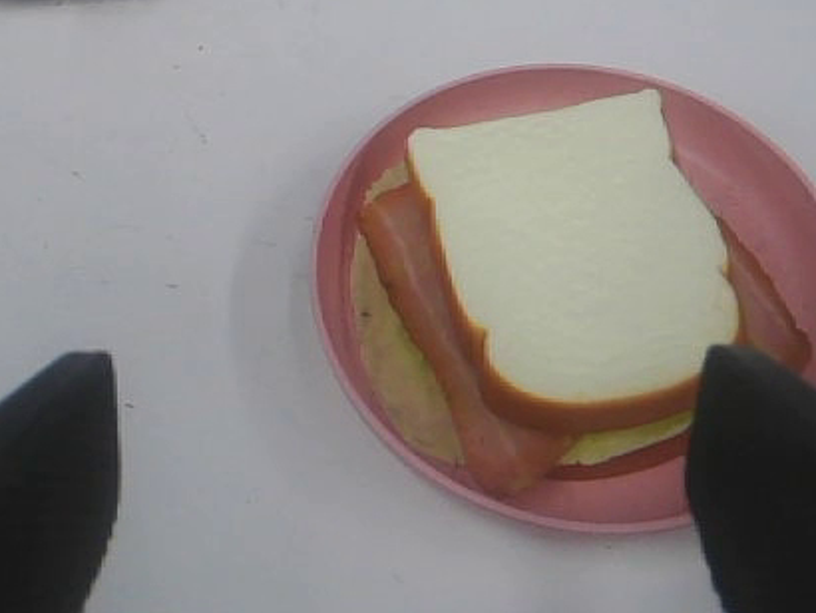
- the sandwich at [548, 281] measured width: 5.6in
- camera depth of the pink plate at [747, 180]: 16.7in
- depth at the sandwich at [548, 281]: 14.0in
